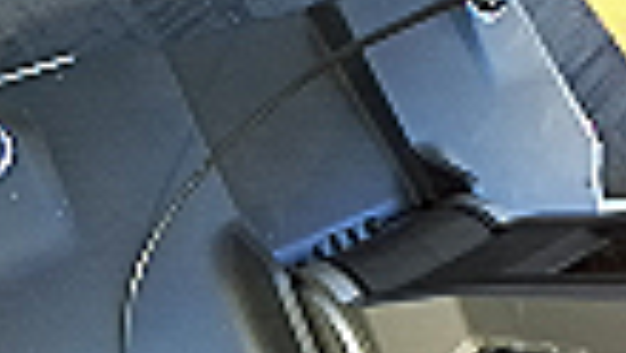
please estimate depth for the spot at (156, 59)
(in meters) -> Its depth is about 0.457 meters.
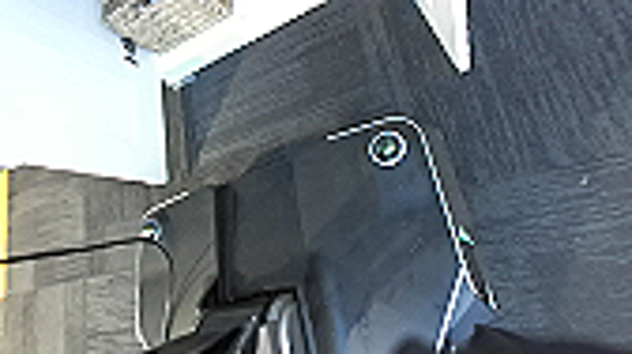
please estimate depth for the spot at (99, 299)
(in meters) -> Its depth is about 1.170 meters.
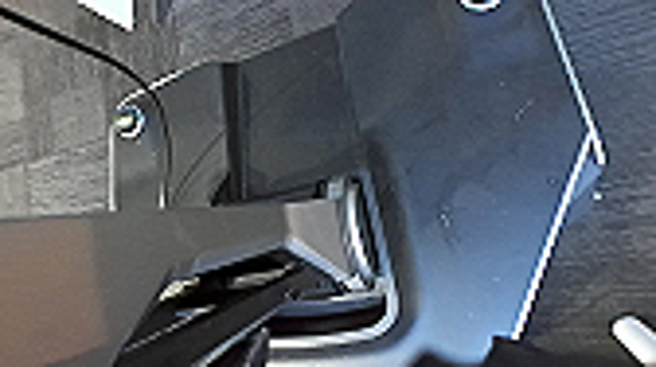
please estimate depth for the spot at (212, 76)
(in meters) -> Its depth is about 0.520 meters.
